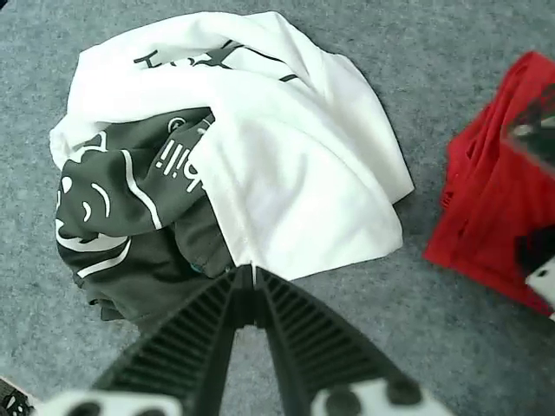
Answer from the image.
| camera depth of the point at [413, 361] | 11 inches |
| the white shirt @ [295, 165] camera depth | 9 inches |
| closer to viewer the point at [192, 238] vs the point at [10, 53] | the point at [192, 238] |
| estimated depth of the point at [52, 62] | 14 inches |
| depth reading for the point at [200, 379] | 3 inches |
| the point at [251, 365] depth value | 11 inches |
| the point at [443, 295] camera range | 11 inches |
